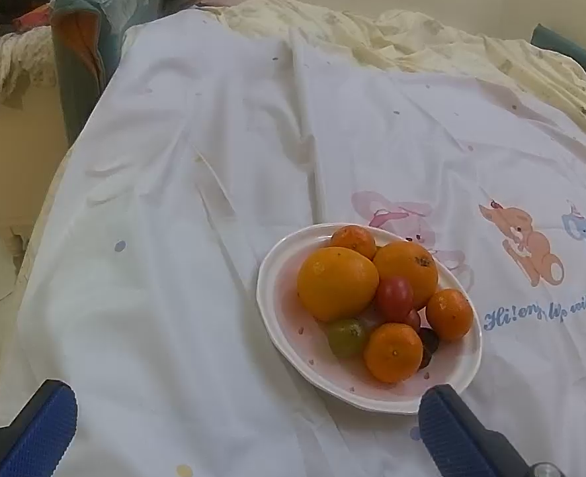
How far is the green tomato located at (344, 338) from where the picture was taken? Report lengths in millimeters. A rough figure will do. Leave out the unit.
292
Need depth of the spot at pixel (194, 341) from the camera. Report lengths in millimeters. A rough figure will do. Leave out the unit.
266
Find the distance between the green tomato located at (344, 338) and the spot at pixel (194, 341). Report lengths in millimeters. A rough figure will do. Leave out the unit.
109
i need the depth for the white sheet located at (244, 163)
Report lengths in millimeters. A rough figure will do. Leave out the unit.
449
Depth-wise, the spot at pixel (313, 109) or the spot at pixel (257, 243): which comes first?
spot at pixel (257, 243)
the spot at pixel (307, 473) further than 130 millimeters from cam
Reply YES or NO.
YES
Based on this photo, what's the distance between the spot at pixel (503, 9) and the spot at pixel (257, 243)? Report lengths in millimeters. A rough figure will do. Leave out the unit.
1881
